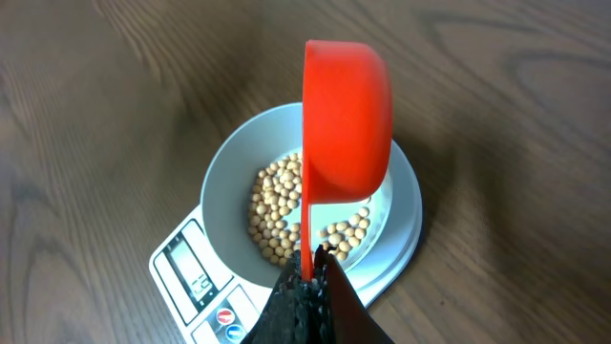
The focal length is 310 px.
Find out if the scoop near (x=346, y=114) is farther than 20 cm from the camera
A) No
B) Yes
A)

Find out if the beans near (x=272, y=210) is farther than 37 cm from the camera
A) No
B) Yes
A)

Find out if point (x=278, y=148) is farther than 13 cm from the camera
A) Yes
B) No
A)

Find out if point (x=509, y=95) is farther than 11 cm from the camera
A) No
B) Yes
B)

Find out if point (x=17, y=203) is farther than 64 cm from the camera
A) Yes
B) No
B)

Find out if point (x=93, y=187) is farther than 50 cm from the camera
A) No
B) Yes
A)

